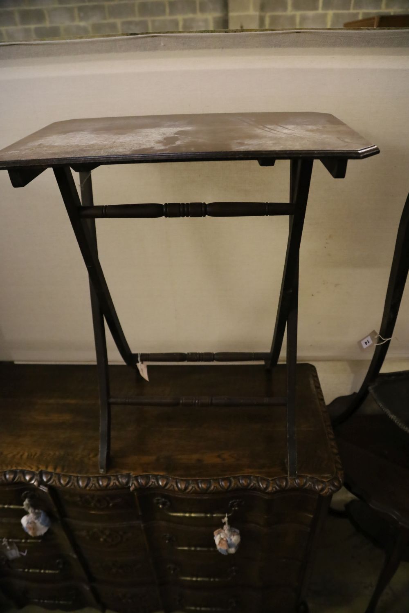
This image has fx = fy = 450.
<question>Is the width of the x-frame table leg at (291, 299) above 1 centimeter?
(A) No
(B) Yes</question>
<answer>B</answer>
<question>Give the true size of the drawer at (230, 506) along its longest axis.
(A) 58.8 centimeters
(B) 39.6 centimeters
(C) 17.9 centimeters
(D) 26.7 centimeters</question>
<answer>B</answer>
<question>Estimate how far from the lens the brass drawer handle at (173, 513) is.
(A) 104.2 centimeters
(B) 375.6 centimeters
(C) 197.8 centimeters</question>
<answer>A</answer>
